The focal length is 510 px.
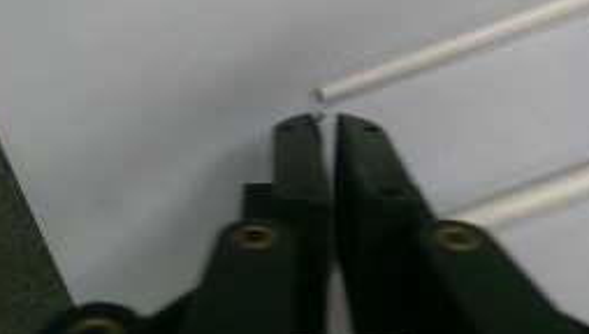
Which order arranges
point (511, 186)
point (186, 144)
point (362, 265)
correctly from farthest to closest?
point (186, 144)
point (511, 186)
point (362, 265)

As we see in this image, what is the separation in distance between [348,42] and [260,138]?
3.9cm

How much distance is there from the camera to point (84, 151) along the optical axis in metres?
0.129

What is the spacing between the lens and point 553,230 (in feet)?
0.318

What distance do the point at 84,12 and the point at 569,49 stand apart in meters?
0.131

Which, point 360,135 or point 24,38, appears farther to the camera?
point 24,38

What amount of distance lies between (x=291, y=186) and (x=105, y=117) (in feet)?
0.236

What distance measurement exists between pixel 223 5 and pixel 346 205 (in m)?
0.076

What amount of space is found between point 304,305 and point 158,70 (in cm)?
8.0

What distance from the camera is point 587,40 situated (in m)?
0.128

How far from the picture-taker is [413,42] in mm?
130

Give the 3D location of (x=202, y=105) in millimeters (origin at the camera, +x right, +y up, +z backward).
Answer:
(-24, 16, -130)

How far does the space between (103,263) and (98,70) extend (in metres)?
0.057

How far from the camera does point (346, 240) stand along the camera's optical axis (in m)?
0.088

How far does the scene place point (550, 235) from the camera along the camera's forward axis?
9.7 centimetres

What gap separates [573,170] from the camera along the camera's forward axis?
104mm

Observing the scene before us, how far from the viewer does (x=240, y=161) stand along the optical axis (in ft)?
0.356

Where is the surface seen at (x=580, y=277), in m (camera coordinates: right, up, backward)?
(0.052, -0.020, -0.095)

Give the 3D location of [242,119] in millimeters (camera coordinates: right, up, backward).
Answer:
(-13, 12, -122)

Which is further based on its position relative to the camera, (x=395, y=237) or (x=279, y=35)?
(x=279, y=35)

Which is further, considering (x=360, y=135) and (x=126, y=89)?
(x=126, y=89)

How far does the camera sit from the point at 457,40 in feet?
0.422

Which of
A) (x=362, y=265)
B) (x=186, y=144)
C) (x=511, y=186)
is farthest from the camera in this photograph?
(x=186, y=144)
